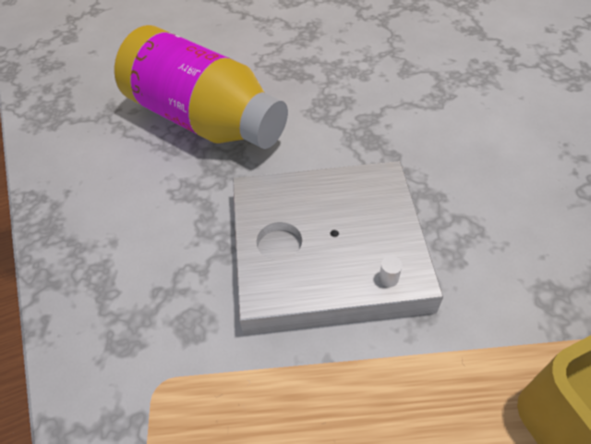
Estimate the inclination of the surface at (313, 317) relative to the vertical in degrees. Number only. 0
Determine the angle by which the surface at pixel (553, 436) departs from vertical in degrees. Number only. 0
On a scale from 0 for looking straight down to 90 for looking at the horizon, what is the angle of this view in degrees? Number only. 37
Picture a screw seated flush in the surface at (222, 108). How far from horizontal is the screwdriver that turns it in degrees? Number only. 33
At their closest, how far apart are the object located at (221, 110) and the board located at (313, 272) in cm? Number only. 2.0
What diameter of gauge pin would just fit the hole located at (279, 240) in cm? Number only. 2.4
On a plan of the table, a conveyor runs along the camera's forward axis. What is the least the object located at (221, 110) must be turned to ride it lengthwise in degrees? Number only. 53
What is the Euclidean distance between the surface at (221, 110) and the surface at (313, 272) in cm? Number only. 11.1
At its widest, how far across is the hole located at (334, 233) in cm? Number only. 0.5
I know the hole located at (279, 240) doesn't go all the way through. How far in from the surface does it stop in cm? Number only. 0.7
